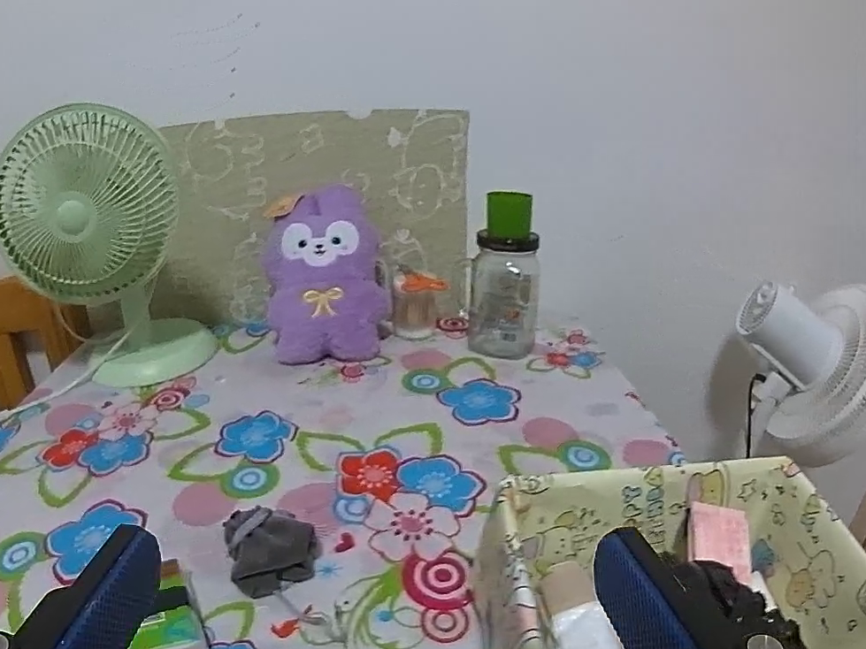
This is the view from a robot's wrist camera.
Suppose someone pokes the green desk fan so it slides right in the picture; does it go toward the centre or away from the centre of the frame? Toward the centre.
Hauling the green desk fan over to the purple plush toy, which side of the green desk fan is the trailing side, left or right? Left.
